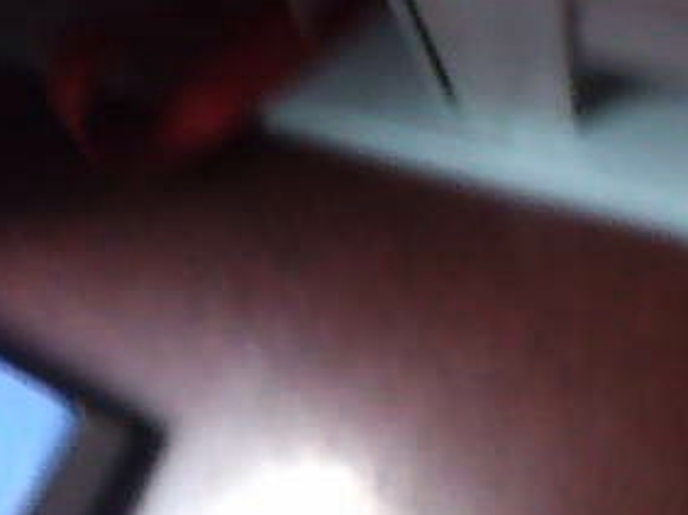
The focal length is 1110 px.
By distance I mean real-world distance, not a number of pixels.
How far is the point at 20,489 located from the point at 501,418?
67mm

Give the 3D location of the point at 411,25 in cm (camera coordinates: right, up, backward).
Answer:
(0.8, 2.9, -13.6)

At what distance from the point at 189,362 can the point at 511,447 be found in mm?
50

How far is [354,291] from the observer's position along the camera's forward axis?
164 mm

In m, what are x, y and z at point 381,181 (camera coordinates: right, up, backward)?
(0.006, 0.011, -0.167)

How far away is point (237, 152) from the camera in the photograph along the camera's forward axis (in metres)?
0.175

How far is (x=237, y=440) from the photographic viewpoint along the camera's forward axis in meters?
0.162

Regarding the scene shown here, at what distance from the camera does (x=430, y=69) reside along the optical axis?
0.149m

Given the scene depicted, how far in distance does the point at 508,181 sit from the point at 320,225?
30 mm

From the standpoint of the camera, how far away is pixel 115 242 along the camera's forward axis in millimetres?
177

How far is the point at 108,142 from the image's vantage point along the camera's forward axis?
17.1cm

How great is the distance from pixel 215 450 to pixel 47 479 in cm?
2.4

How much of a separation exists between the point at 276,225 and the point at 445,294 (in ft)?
0.095

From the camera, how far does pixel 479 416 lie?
0.504ft

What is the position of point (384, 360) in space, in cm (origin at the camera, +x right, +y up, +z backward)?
(0.6, -1.5, -16.0)

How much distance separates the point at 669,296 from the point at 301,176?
58mm

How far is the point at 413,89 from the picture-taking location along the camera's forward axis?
16.1 cm

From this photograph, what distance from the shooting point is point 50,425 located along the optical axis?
156mm
